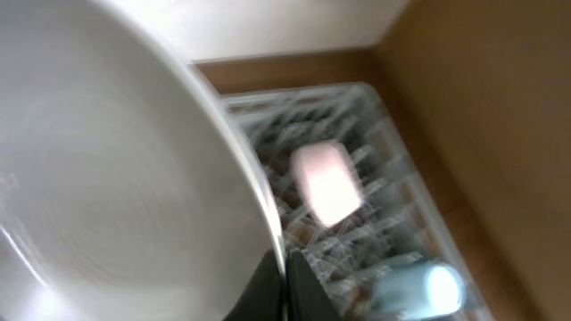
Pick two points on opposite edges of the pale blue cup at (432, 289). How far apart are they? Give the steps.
True size ≈ 12.2 cm
Edges: (372, 297), (465, 285)
Size in pixels = √((465 - 372)² + (297 - 285)²) = 94 px
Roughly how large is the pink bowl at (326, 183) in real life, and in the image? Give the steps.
True size ≈ 10.9 cm
Edges: (312, 145), (341, 221)
Size in pixels = √((341 - 312)² + (221 - 145)²) = 81 px
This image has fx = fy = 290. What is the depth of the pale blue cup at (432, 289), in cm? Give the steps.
Distance from the camera = focal length · true size / size in pixels = 290 · 12.2 / 94 = 37.6 cm
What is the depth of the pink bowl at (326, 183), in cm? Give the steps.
Distance from the camera = focal length · true size / size in pixels = 290 · 10.9 / 81 = 39.0 cm
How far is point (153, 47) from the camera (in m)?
0.092
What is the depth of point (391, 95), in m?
0.639
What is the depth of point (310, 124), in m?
0.508
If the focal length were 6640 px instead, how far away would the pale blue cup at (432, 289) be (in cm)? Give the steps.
Distance from the camera = focal length · true size / size in pixels = 6640 · 12.2 / 94 = 861.8 cm
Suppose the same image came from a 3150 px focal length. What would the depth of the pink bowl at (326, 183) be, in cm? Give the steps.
Distance from the camera = focal length · true size / size in pixels = 3150 · 10.9 / 81 = 423.9 cm
